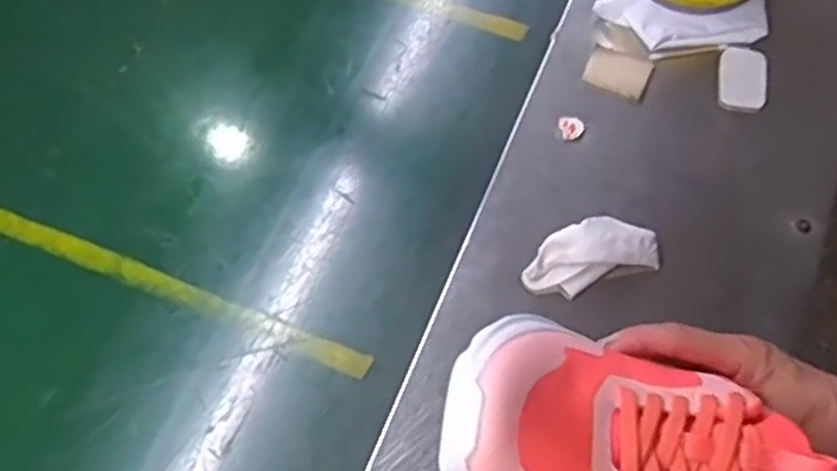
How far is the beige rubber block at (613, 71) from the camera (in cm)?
69.8
